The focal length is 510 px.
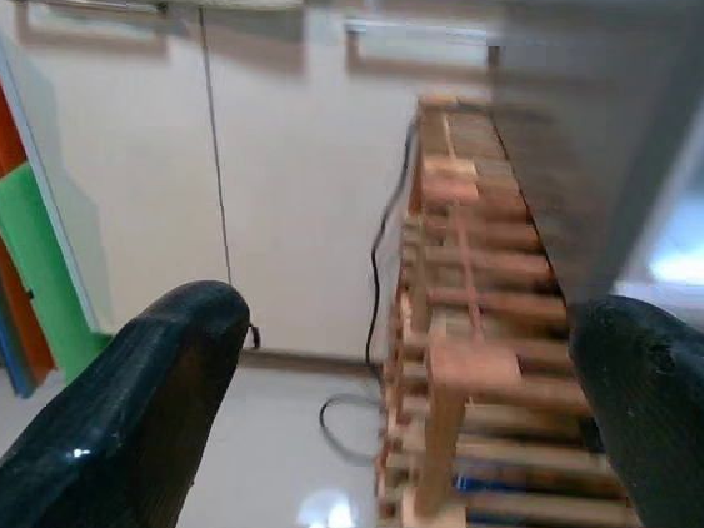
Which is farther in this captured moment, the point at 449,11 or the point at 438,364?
the point at 449,11

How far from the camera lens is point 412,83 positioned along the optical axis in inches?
26.00

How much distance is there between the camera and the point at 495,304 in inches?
13.59

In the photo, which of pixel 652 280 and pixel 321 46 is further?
pixel 321 46

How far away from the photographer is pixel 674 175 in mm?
242

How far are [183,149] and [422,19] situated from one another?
1.272 feet

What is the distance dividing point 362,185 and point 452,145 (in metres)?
0.232

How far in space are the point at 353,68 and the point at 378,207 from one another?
0.687ft

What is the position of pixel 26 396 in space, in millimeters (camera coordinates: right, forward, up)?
(-623, 990, -253)

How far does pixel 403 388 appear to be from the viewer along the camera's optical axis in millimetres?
625

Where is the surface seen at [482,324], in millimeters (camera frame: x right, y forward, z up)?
(88, 343, -41)

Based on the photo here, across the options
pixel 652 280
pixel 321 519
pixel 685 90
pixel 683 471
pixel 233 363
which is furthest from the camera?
pixel 321 519

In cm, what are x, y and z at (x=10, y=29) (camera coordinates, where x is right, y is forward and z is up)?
(-44.7, 67.6, 30.8)

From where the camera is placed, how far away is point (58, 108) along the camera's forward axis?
0.740 m

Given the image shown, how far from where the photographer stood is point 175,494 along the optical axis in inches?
2.97

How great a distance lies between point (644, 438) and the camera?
7.7 cm

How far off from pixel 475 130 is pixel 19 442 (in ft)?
1.945

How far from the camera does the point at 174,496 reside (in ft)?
0.247

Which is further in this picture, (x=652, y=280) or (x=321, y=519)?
(x=321, y=519)

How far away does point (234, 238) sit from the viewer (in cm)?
84.5

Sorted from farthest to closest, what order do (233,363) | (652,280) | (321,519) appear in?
(321,519) → (652,280) → (233,363)

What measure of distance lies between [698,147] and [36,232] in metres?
0.923

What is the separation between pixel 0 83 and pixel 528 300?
0.784 metres
